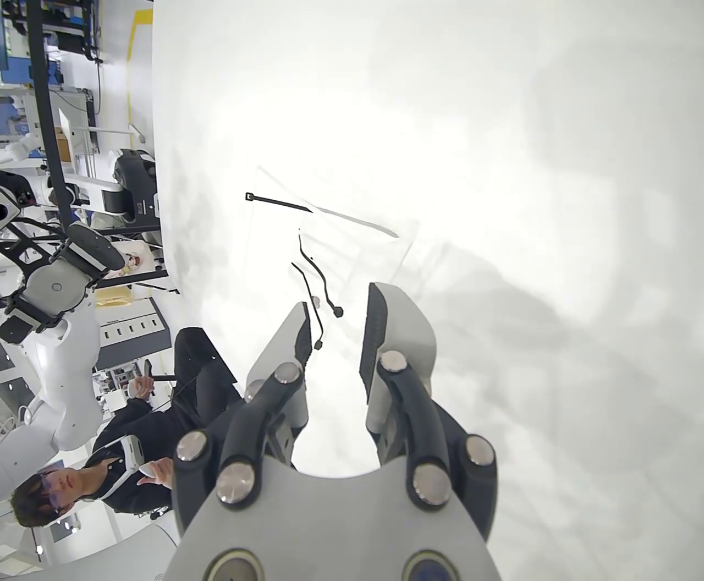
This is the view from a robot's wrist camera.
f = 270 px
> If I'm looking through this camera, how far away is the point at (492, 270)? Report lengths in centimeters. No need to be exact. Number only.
12
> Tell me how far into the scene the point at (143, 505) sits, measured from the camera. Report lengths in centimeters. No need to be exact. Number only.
105
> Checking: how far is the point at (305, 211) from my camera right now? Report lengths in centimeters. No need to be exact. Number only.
20
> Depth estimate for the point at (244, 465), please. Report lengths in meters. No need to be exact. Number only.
0.06
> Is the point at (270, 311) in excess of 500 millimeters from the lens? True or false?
false
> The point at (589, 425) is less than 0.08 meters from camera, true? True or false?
false
